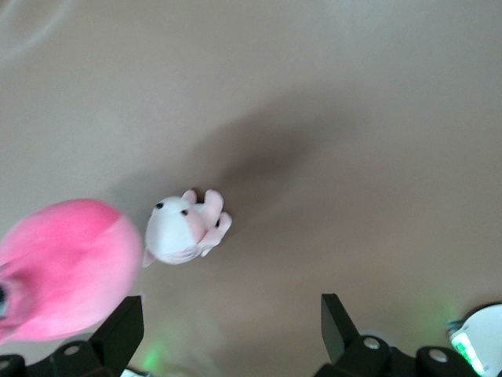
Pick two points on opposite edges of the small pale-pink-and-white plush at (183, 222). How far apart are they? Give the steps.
Actual span ≈ 10.9 cm
Endpoints: (175, 196), (194, 257)
Span in pixels = sqrt((194 - 175)^2 + (257 - 196)^2) = 64 px
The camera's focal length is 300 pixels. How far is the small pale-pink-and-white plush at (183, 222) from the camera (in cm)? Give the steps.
Distance = focal length * actual span / span in pixels = 300 * 10.9 / 64 = 51.1 cm
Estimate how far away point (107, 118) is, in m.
0.599
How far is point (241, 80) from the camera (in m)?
0.513
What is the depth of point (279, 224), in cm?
61.6
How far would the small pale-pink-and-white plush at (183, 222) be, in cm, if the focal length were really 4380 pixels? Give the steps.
Distance = focal length * actual span / span in pixels = 4380 * 10.9 / 64 = 746.0 cm
